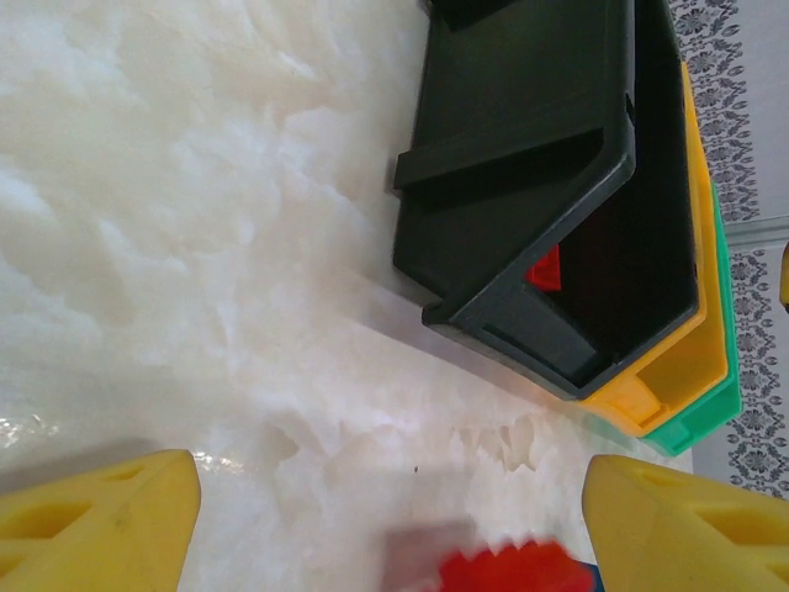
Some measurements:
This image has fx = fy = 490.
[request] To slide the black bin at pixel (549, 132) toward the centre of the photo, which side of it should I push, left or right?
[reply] right
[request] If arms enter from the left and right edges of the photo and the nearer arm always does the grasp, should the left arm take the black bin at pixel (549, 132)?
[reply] no
